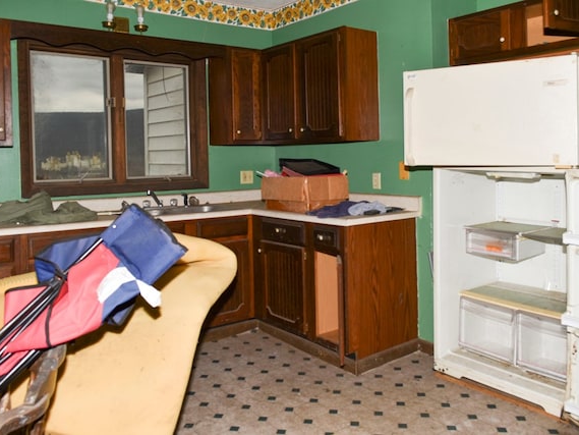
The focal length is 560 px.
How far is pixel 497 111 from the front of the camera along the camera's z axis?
2.75 metres

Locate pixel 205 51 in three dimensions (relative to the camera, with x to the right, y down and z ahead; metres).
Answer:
(-0.65, -1.27, 4.29)

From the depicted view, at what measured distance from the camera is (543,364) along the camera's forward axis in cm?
299

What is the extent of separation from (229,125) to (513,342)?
253 centimetres

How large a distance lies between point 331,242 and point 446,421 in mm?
1195

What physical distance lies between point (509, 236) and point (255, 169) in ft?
7.78

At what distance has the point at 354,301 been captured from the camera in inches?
132

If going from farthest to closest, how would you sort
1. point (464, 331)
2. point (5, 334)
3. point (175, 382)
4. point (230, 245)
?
1. point (230, 245)
2. point (464, 331)
3. point (175, 382)
4. point (5, 334)

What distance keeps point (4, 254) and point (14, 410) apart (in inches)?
92.8

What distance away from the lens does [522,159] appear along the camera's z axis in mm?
2674

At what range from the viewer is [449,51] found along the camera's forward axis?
11.6 ft

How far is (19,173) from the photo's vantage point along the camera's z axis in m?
3.75

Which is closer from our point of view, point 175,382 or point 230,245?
point 175,382

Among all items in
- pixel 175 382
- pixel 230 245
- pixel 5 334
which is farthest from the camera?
pixel 230 245

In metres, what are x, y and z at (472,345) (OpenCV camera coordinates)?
(1.09, 0.76, 3.32)

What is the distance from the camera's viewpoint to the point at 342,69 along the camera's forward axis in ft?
12.0

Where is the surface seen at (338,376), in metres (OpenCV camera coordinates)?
(0.29, 0.96, 3.36)

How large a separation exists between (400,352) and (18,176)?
9.13 feet

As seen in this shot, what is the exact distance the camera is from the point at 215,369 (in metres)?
3.51

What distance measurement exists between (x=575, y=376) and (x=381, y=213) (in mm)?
1426

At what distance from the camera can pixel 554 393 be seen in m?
2.78

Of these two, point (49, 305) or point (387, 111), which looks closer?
point (49, 305)
